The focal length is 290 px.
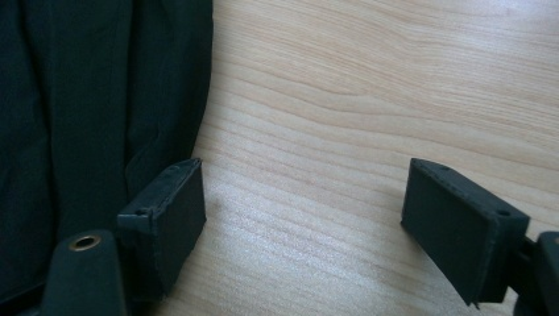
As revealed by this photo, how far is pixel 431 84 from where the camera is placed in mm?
150

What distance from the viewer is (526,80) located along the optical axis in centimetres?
14.6

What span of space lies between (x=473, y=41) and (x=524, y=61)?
0.026 metres

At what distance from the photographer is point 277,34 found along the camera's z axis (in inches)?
6.53

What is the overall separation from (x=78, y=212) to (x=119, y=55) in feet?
0.263

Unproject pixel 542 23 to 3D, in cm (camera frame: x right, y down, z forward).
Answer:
(14.8, -7.6, 16.1)

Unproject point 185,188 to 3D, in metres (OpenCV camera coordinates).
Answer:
(-0.026, 0.009, 0.080)

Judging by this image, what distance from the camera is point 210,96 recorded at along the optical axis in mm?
152

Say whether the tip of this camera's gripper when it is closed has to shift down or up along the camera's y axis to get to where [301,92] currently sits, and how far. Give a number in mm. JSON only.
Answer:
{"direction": "up", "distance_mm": 40}

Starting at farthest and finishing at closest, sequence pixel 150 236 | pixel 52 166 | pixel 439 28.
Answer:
pixel 439 28
pixel 52 166
pixel 150 236

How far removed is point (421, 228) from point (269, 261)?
2.39 inches

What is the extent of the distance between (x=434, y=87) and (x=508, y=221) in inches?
4.18

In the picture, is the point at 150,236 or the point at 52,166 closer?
the point at 150,236

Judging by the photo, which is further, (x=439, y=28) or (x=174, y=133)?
(x=439, y=28)

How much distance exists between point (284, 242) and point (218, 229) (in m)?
0.029

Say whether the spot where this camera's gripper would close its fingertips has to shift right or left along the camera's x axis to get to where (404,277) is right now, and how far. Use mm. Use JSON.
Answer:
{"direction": "right", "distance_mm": 42}

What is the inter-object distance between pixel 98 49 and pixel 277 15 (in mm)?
99

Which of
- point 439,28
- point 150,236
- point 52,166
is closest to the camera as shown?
point 150,236

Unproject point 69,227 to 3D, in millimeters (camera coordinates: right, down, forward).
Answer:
(-72, 24, 97)

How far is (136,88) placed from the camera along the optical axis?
134mm

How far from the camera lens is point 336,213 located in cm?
12.6

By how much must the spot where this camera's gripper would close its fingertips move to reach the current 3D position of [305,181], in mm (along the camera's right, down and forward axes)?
(3, 4, 19)

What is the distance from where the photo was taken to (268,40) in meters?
0.165

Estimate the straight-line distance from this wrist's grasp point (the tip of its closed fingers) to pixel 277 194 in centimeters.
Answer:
2.2

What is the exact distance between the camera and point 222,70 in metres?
0.157

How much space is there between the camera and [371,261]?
11.8 cm
